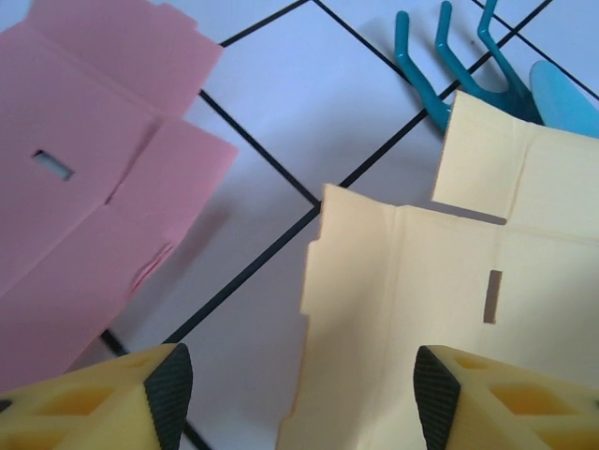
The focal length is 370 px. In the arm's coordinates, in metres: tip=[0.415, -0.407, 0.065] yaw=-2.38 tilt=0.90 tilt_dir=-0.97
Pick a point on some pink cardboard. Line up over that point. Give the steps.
Pink cardboard: at (103, 77)
Going straight down, the gripper lands at: (274, 372)
Error right in the picture ≈ -0.085 m
Error up in the picture ≈ 0.124 m
Picture right, in the arm's axes = (cos(yaw), sin(yaw)) = (cos(-2.38), sin(-2.38)) = (-0.724, -0.690)
Picture up, in the arm's axes = (-sin(yaw), cos(yaw)) = (0.690, -0.724)
Move = error right × picture right + error up × picture up = -0.085 × (-0.724, -0.690) + 0.124 × (0.690, -0.724) = (0.147, -0.031) m
New position = tip + move = (0.415, -0.407) + (0.147, -0.031) = (0.562, -0.438) m
Length of the move = √(0.147² + (-0.031)²) = 0.150 m
Lined up already (within 0.02 m)? 0.150 ≥ 0.02, so no
